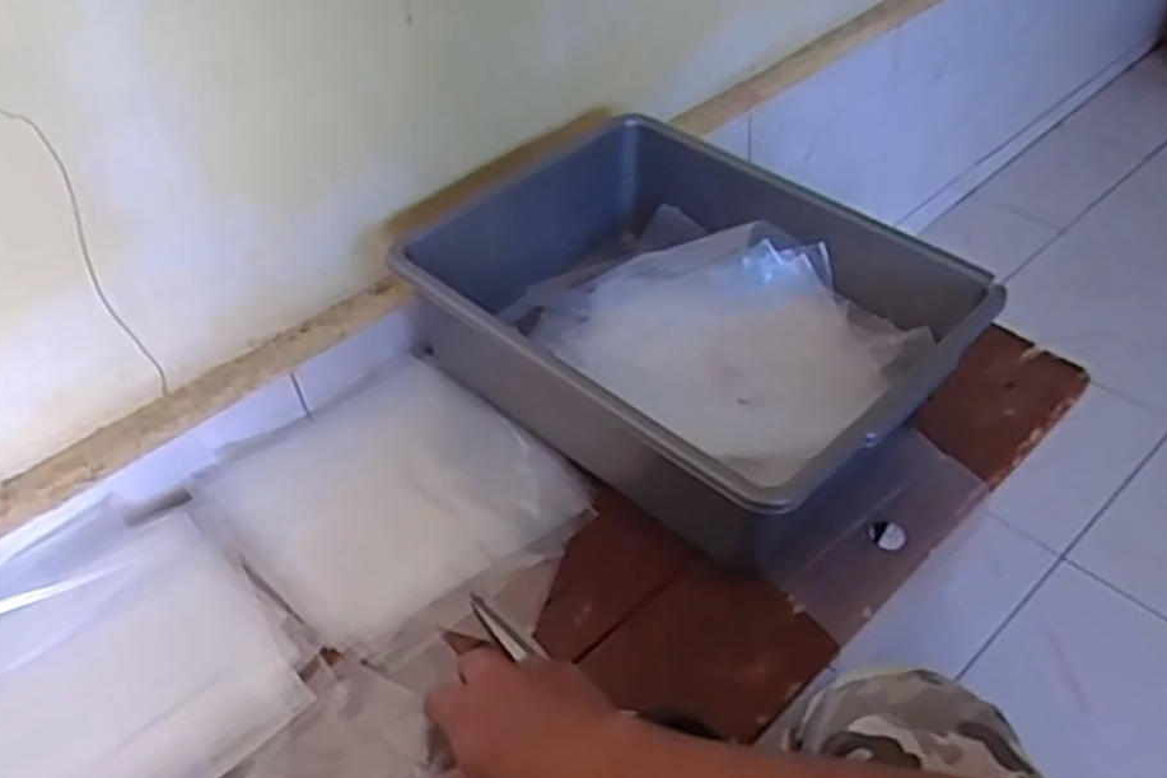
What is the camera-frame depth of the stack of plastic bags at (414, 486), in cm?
72.5
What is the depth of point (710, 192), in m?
0.681
